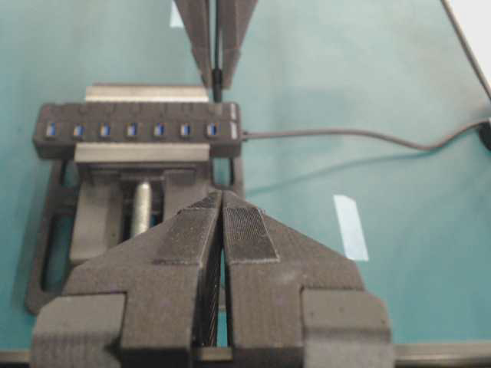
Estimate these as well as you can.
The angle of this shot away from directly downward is 36 deg.
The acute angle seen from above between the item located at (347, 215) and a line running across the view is 86 deg.
